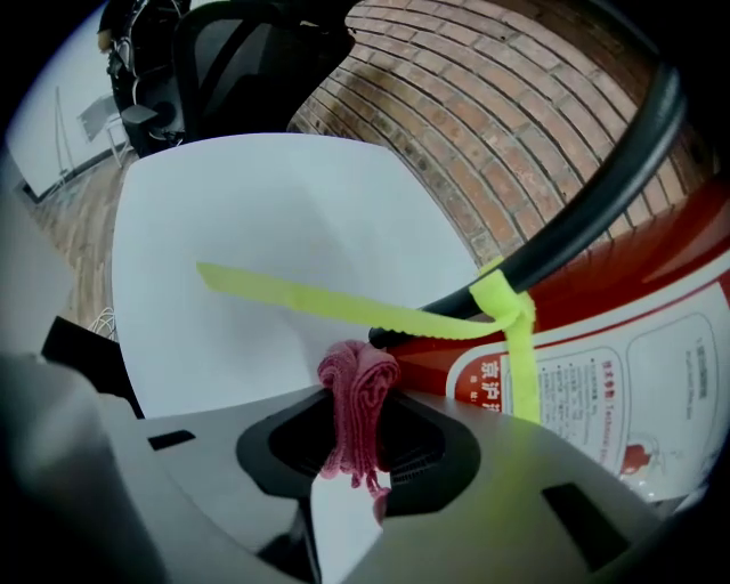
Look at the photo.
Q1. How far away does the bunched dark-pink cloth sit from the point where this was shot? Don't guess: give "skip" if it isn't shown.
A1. 3.4 in or so.

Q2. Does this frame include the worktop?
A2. Yes.

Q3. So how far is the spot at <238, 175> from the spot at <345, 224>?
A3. About 6.4 in, straight-line.

